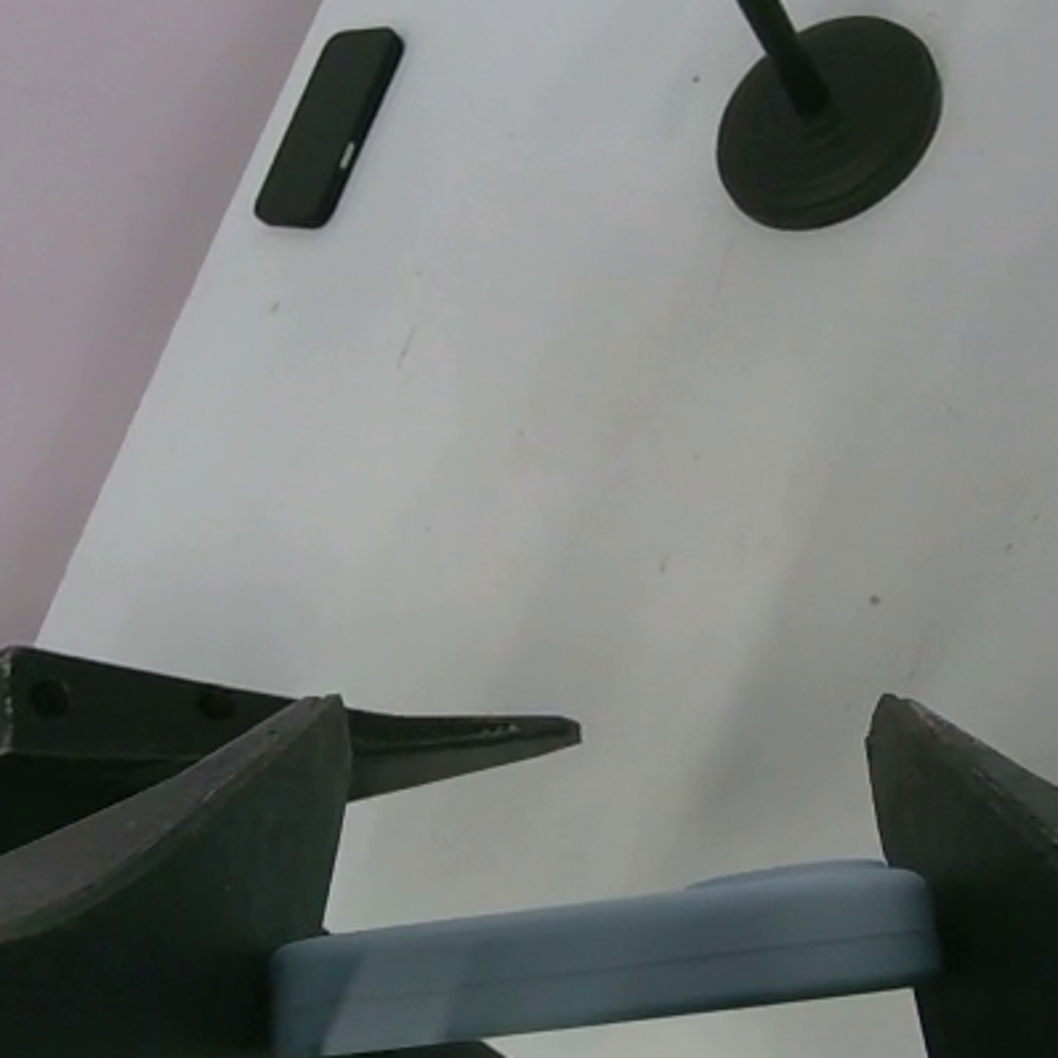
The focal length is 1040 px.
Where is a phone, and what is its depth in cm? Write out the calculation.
Location: (336, 110)
Opposite edges: (285, 228), (374, 26)
Size in pixels = sqrt((374 - 285)^2 + (228 - 26)^2) = 221 px
Actual size ≈ 15.7 cm
Distance from the camera = focal length * actual size / size in pixels = 1040 * 15.7 / 221 = 73.9 cm
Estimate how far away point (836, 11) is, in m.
0.531
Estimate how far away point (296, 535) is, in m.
0.633
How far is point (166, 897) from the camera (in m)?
0.089
